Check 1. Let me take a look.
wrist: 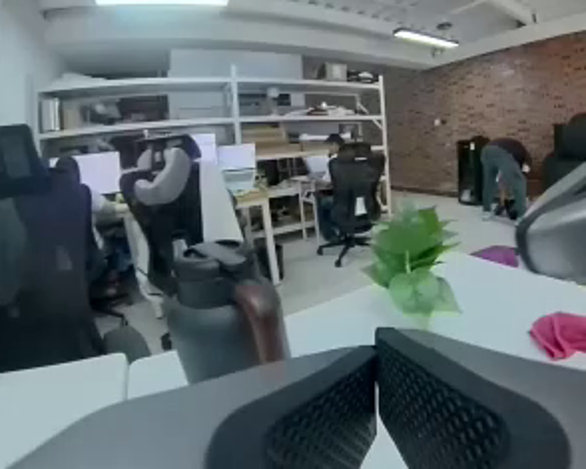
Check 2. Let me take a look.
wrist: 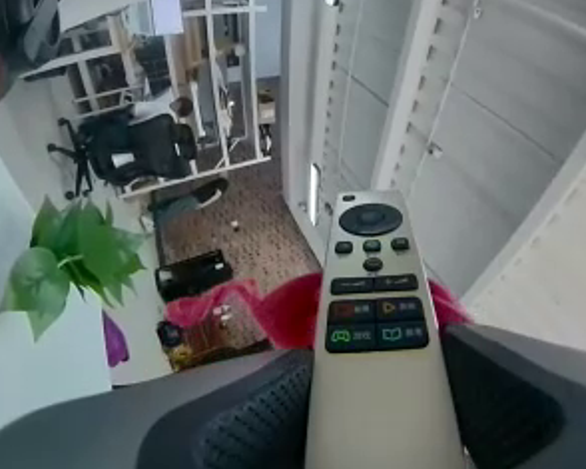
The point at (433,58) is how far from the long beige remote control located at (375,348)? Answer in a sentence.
Measured in 3D, the distance from the long beige remote control located at (375,348) to the point at (433,58) is 258 cm.
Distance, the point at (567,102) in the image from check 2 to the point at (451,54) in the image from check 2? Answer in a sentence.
The actual distance between the point at (567,102) in the image from check 2 and the point at (451,54) in the image from check 2 is close to 98 cm.
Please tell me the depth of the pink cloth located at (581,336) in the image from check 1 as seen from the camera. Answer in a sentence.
The pink cloth located at (581,336) in the image from check 1 appears at a camera distance of 31 cm.
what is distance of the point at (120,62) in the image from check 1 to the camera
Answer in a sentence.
The distance between the camera and the point at (120,62) in the image from check 1 comes out to 363 cm.
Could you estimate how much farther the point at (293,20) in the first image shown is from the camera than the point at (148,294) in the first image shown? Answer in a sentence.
Subtracting the depth of the point at (148,294) in the first image shown from that of the point at (293,20) in the first image shown gives 158 cm.
